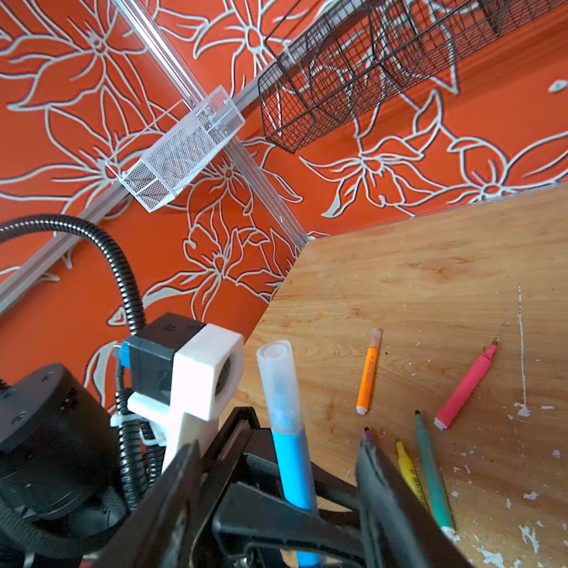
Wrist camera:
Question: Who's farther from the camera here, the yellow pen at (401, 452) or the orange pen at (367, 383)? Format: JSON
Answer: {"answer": "orange pen"}

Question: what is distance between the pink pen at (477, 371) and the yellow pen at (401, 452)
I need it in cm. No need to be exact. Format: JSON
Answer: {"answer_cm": 13}

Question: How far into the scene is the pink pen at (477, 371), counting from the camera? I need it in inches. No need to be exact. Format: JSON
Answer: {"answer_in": 15}

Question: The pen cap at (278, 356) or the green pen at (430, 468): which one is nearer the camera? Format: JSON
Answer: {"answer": "pen cap"}

